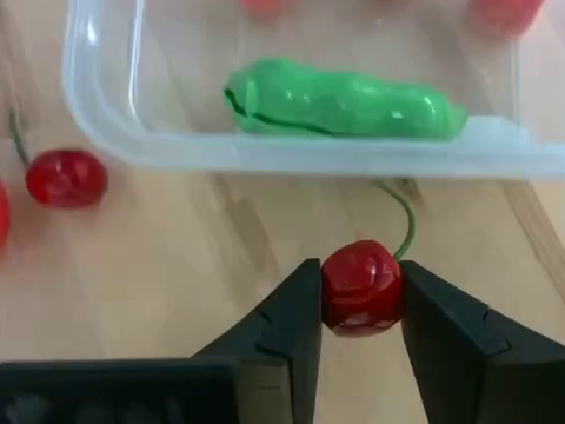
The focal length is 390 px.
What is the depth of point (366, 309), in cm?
9.4
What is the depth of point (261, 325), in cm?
6.7
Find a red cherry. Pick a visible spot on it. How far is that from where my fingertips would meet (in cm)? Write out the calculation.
Where the fingertips would meet: pixel (369, 276), depth ≈ 10.9 cm
Red cherry: pixel (361, 289), depth ≈ 9.4 cm
Forward = object depth - fingertip depth = 9.4 - 10.9 = -1.5 cm
Right of the fingertips ≈ -0.3 cm
Down from the fingertips ≈ 0.1 cm
Distance = sqrt(forward^2 + right^2 + down^2) = sqrt((-1.5)^2 + (-0.3)^2 + 0.1^2) = 1.5 cm
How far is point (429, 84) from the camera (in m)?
0.167
